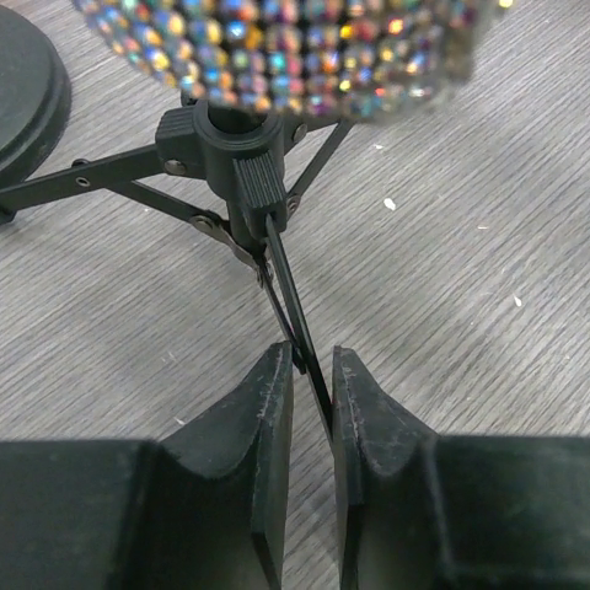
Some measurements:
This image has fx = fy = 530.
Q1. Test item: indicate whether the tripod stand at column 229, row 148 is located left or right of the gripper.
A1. Looks like left.

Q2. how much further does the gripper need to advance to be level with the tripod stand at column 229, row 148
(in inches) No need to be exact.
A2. That'd be 1 in.

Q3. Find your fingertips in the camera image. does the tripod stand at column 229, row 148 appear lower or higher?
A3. The tripod stand at column 229, row 148 is higher in the camera image.

